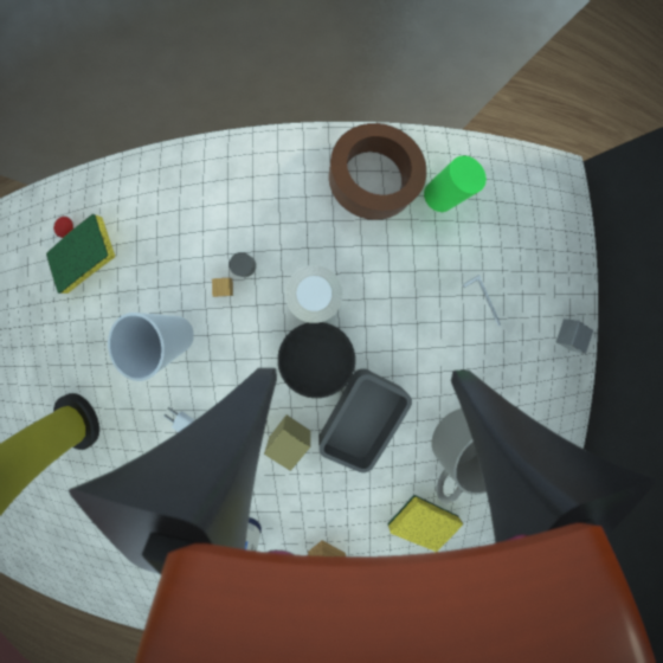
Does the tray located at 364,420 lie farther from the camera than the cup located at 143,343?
Yes.
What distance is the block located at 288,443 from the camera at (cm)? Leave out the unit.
36.4
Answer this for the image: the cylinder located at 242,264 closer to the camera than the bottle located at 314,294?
No.
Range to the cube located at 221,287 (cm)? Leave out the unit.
37.1
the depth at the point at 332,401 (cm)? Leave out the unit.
41.5
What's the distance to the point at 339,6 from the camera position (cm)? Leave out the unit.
36.8
